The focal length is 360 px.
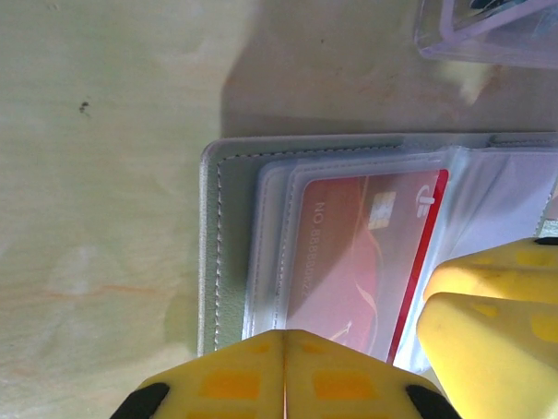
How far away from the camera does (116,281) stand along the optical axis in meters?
0.08

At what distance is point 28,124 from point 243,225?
45 mm

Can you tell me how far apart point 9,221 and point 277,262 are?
55 mm

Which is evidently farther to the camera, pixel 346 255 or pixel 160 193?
pixel 346 255

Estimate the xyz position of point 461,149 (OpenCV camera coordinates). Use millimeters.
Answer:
(57, -19, 113)

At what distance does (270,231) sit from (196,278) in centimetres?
2.2

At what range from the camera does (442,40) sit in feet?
0.31

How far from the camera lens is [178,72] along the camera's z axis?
2.72 inches

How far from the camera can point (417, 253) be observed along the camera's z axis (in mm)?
119

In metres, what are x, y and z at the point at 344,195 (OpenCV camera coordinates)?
(0.017, -0.004, 0.092)

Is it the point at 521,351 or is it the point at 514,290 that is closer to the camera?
the point at 521,351

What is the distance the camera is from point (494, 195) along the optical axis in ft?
0.43

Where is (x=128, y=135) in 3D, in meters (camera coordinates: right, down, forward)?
(-0.029, -0.014, 0.069)

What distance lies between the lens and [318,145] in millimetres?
90

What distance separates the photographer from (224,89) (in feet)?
0.24

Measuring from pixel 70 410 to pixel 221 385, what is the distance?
0.05 m

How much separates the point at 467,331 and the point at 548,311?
0.02m

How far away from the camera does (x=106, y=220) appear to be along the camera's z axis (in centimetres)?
7.3

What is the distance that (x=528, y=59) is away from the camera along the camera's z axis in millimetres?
120

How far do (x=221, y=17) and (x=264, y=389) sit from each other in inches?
2.71
